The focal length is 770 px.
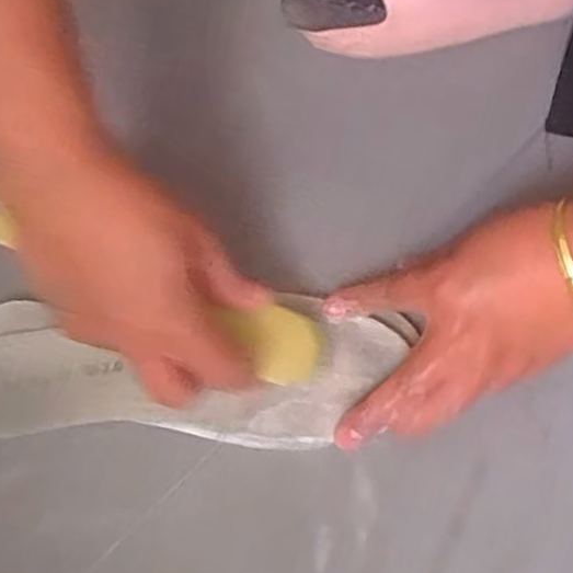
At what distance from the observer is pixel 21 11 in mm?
298

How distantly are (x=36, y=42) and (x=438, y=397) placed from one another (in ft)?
0.78

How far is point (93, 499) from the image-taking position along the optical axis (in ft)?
1.29

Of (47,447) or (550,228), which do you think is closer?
(550,228)

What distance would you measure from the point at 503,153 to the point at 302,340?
0.596ft

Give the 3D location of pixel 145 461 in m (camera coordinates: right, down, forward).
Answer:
(-0.073, 0.091, 0.400)

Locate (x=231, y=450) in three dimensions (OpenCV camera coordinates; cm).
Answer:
(-2.9, 8.7, 40.3)

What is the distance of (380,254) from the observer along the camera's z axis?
0.45 m

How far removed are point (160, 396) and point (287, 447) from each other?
0.07 metres

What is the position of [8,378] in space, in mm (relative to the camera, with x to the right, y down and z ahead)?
(-148, 49, 412)

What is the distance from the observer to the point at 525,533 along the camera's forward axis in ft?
1.25

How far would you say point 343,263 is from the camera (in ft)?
1.45

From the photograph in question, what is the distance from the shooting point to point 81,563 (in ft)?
1.26

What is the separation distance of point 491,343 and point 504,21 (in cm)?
23.8

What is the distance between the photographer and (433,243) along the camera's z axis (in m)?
0.45

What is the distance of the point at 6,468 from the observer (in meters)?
0.40

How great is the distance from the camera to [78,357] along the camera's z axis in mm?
414

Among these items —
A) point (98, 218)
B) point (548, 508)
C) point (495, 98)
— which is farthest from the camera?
point (495, 98)

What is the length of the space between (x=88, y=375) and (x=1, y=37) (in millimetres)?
184

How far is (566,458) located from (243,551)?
17.3 centimetres

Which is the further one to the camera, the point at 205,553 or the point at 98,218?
the point at 205,553

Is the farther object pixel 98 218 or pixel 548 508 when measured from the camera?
pixel 548 508

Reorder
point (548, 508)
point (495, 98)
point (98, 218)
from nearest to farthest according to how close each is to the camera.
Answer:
point (98, 218) → point (548, 508) → point (495, 98)
